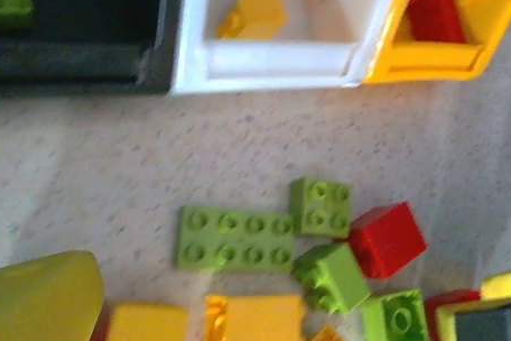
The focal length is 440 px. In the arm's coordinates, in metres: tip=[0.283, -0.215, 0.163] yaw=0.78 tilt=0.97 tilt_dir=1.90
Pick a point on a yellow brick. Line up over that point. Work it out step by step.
Yellow brick: at (254, 330)
Where the gripper would land: (154, 278)
Gap right in the image ≈ 0.041 m
Gap up in the image ≈ -0.022 m
Image right, in the arm's axes = (cos(yaw), sin(yaw)) = (cos(0.78), sin(0.78)) = (0.711, 0.703)
Image up, in the arm's axes = (-sin(yaw), cos(yaw)) = (-0.703, 0.711)
Move = gap right * image right + gap up * image up = 0.041 * (0.711, 0.703) + (-0.022) * (-0.703, 0.711) = (0.045, 0.013) m
Goal = tip + move = (0.283, -0.215) + (0.045, 0.013) = (0.328, -0.202) m
Length of the move = sqrt(0.045^2 + 0.013^2) = 0.047 m
Already lined up (within 0.02 m)? 0.047 >= 0.02, so no
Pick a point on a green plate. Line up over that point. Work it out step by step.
Green plate: at (235, 238)
Where the gripper would land: (154, 278)
Gap right in the image ≈ 0.037 m
Gap up in the image ≈ 0.020 m
Image right, in the arm's axes = (cos(yaw), sin(yaw)) = (cos(0.78), sin(0.78)) = (0.711, 0.703)
Image up, in the arm's axes = (-sin(yaw), cos(yaw)) = (-0.703, 0.711)
Move = gap right * image right + gap up * image up = 0.037 * (0.711, 0.703) + 0.020 * (-0.703, 0.711) = (0.012, 0.040) m
Goal = tip + move = (0.283, -0.215) + (0.012, 0.040) = (0.295, -0.175) m
Length of the move = sqrt(0.012^2 + 0.040^2) = 0.042 m
Already lined up (within 0.02 m)? 0.042 >= 0.02, so no
